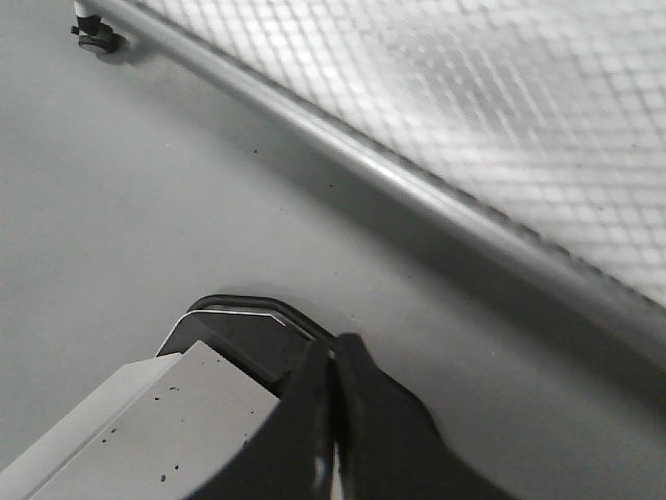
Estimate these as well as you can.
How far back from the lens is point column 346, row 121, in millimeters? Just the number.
210
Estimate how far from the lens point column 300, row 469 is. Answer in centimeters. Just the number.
6.6
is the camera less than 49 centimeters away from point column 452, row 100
yes
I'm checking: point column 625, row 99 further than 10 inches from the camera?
no
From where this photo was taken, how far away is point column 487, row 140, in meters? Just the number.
0.193
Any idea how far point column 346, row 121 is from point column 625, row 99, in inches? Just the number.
4.0
